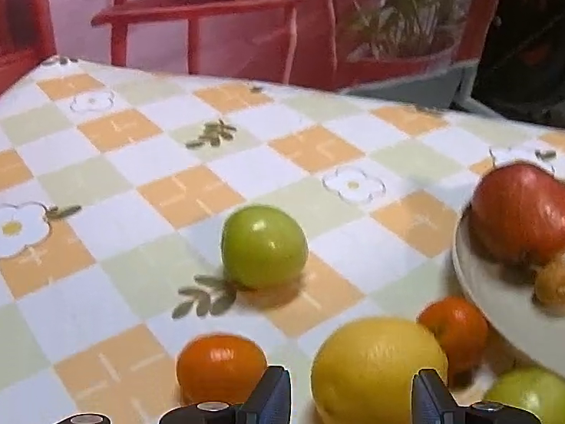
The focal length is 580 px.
In the camera's view, should the gripper head left or right to get from the small brown fruit at (558, 280) to the big lemon at (378, 380)?
=> Left.
Would cropping away the left half of this picture keep the small brown fruit at (558, 280) in view?
=> Yes.
Listing the green apple at (263, 245) and the big lemon at (378, 380) by position from left to right, someone accidentally reversed the order. Which ended up last, the big lemon at (378, 380) or the green apple at (263, 245)?
=> The green apple.
Suppose a light puff of air blows the green apple at (263, 245) slightly toward the camera's left. Do the green apple at (263, 245) and the red apple at (525, 210) end up closer together or further apart?
=> Further apart.
Treating the picture as a map oriented with south at the top, which is further south: the big lemon at (378, 380) or the small brown fruit at (558, 280)?
=> The small brown fruit.
